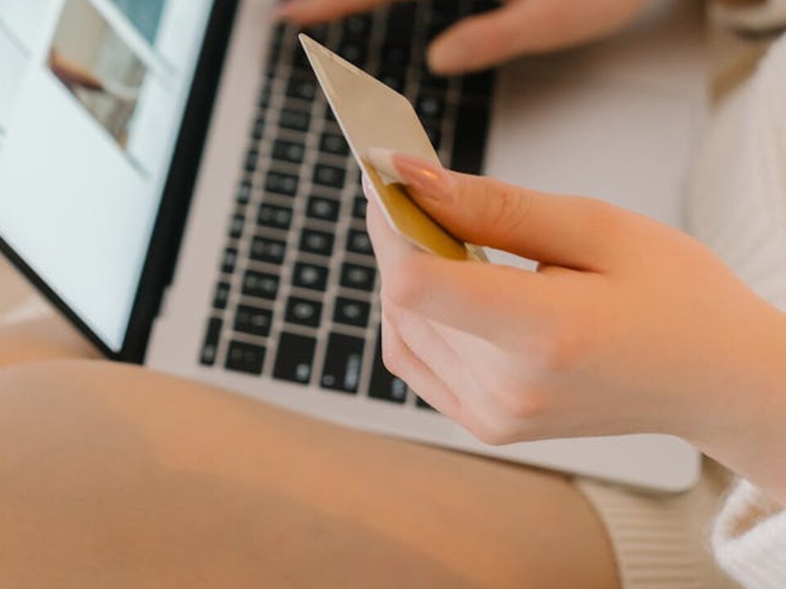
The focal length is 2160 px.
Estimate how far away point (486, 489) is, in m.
0.765
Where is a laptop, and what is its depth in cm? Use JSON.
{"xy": [167, 61], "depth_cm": 85.8}
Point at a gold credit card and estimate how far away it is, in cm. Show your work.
Position in the image: (384, 131)
Edges: (303, 32), (449, 257)
Span in pixels = sqrt((449 - 303)**2 + (257 - 32)**2) = 268 px
Actual span ~ 7.3 cm
Distance from the camera = focal length * actual span / span in pixels = 2160 * 7.3 / 268 = 58.8 cm
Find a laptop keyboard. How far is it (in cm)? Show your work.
Position in the image: (323, 204)
Edges: (270, 374), (403, 1)
Span in pixels = sqrt((403 - 270)**2 + (374 - 1)**2) = 396 px
Actual span ~ 15.7 cm
Distance from the camera = focal length * actual span / span in pixels = 2160 * 15.7 / 396 = 85.6 cm
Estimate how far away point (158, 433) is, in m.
0.728
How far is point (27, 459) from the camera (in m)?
0.706
